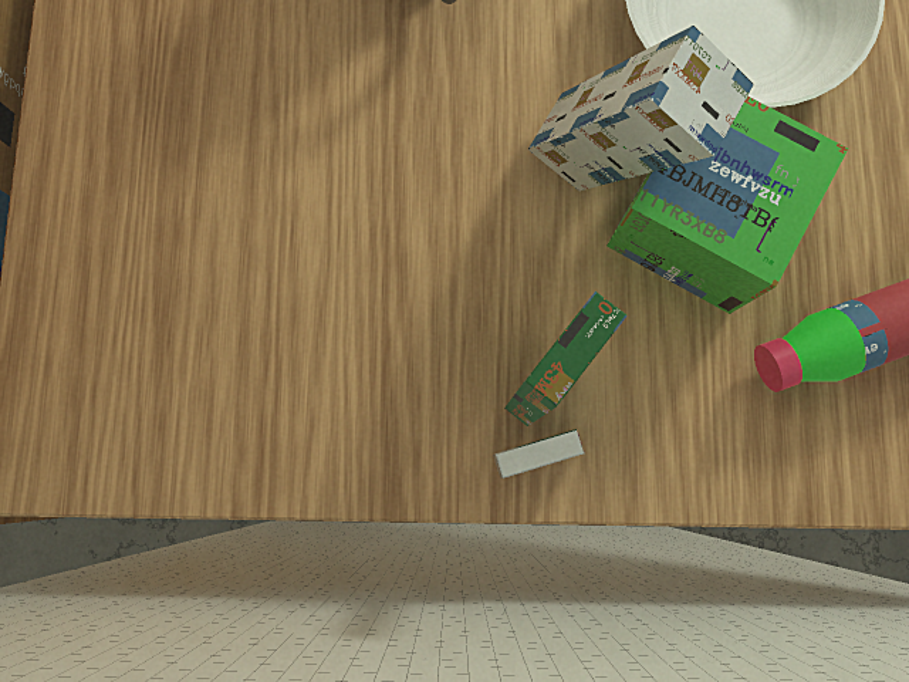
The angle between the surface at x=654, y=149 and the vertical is 0°.
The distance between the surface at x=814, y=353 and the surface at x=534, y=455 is 6.9 inches.
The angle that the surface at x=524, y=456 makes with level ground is 0°.
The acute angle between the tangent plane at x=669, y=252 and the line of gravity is 0°.
